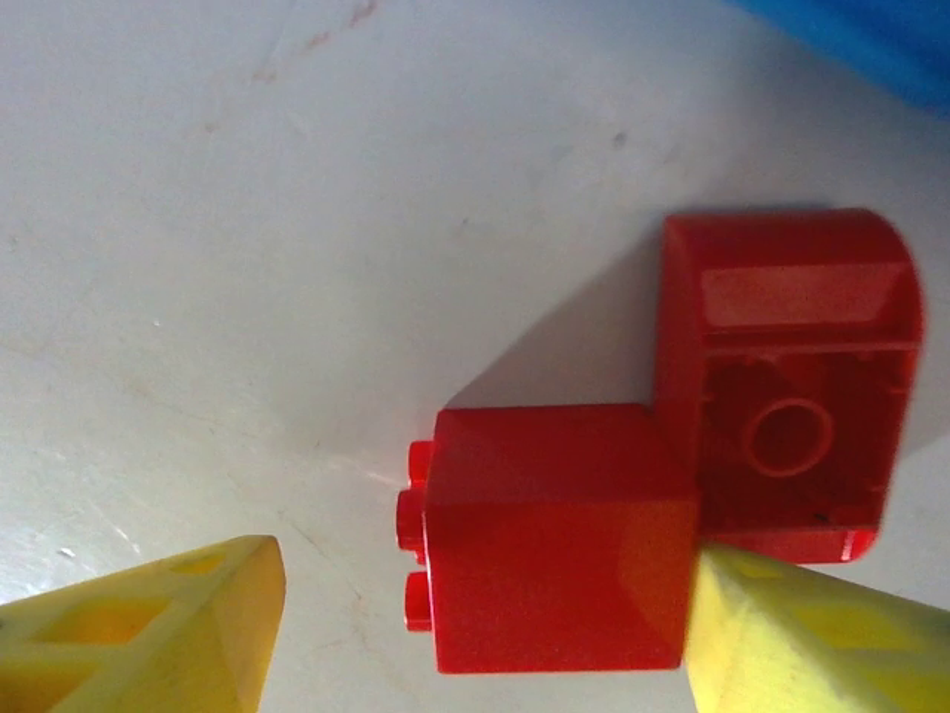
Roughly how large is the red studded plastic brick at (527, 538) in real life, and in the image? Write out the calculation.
True size ≈ 4.3 cm
Opposite edges: (400, 541), (695, 536)
Size in pixels = √((695 - 400)² + (541 - 536)²) = 295 px
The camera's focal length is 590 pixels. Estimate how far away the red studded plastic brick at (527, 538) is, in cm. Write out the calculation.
Depth = focal length × true size / size in pixels = 590 × 4.3 / 295 = 8.6 cm
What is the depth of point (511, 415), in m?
0.107
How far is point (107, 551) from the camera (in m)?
0.121
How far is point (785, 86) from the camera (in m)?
0.090
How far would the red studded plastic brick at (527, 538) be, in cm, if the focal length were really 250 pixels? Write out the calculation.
Depth = focal length × true size / size in pixels = 250 × 4.3 / 295 = 3.6 cm
